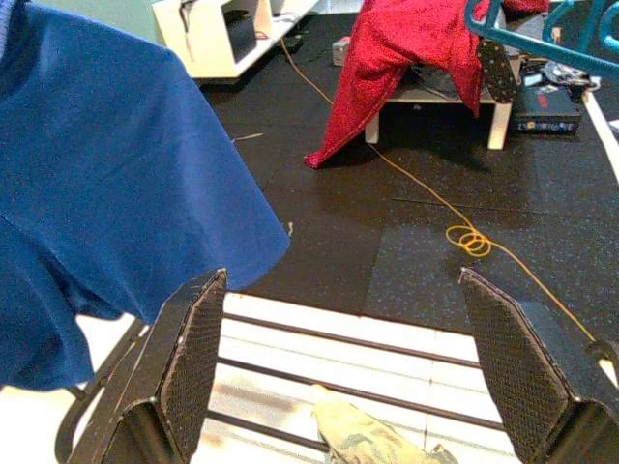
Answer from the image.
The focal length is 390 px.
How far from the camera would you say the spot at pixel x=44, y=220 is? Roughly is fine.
Its depth is about 33 centimeters.
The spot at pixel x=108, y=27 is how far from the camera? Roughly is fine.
Estimated at 29 centimeters.
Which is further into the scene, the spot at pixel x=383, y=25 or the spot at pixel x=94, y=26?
The spot at pixel x=383, y=25, by depth.
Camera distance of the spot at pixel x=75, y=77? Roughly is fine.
Its depth is about 29 centimeters.
